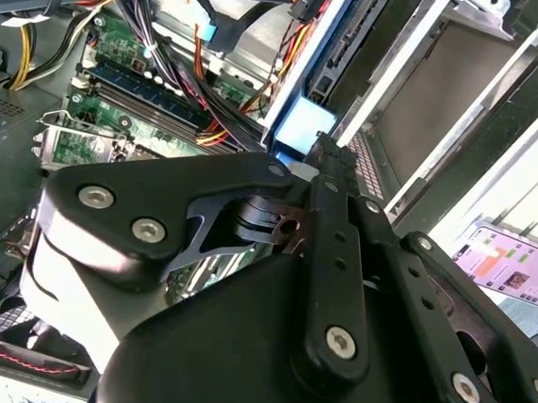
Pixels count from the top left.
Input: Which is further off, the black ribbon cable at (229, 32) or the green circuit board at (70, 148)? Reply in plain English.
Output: Between the black ribbon cable at (229, 32) and the green circuit board at (70, 148), the greater distance from the camera belongs to the green circuit board.
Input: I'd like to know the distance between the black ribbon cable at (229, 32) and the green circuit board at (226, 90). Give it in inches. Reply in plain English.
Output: The real-world distance between the black ribbon cable at (229, 32) and the green circuit board at (226, 90) is approximately 7 in.
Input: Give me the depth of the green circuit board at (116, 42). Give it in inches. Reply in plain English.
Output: In camera coordinates, the green circuit board at (116, 42) has a depth of 12 in.
